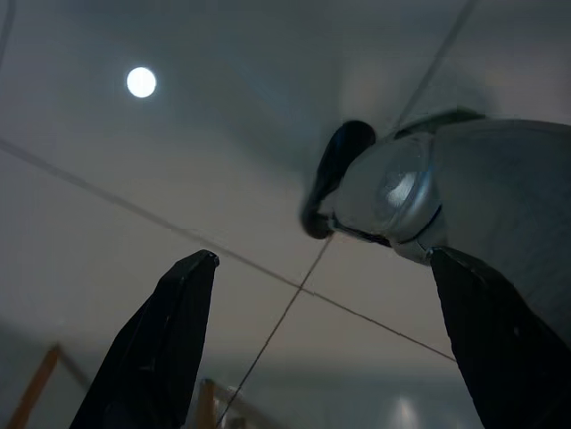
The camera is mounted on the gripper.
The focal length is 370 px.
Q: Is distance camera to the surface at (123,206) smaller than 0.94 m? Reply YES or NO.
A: YES.
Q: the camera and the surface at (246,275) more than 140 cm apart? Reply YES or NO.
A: NO.
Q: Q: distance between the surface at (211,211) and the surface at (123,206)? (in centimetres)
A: 14.2 cm.
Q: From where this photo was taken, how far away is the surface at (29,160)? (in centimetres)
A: 55.9 cm.
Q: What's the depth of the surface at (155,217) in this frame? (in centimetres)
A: 59.4 cm.
